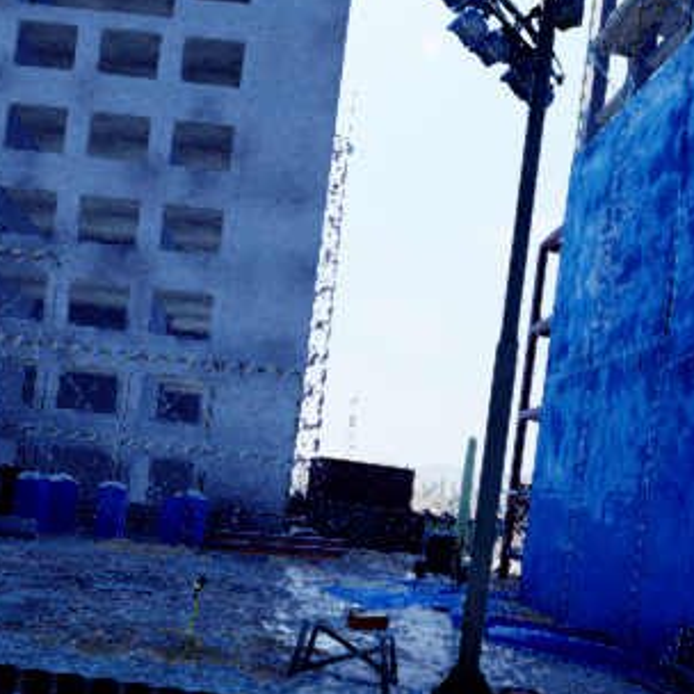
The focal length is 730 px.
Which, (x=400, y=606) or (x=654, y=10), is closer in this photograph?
(x=400, y=606)

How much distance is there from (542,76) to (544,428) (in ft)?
53.6

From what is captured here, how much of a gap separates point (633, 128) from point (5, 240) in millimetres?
26442

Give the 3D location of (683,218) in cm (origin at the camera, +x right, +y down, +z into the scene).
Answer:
(786, -281, 1982)

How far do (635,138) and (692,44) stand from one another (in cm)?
287

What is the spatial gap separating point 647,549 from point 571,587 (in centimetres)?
427

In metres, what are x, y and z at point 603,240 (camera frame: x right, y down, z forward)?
(7.72, -2.97, 25.14)

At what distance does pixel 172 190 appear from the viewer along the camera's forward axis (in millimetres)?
35723

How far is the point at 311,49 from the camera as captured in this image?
37713 mm

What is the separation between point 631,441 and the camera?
67.6ft

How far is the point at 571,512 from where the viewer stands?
23.3m

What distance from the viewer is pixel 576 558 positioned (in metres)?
22.3

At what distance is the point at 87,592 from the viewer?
650 inches

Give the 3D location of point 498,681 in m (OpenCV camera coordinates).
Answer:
(2.83, 6.32, 13.37)

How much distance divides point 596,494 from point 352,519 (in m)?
20.4

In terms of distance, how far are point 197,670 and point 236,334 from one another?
2461cm

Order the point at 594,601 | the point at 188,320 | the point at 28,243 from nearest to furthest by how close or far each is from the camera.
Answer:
the point at 594,601
the point at 28,243
the point at 188,320

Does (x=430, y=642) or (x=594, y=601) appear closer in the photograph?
(x=430, y=642)

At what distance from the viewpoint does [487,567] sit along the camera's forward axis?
440 inches

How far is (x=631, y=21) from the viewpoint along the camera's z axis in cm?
2865

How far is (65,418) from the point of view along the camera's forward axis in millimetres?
33102

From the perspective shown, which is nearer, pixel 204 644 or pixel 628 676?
pixel 204 644

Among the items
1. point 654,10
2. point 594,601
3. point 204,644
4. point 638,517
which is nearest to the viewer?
point 204,644
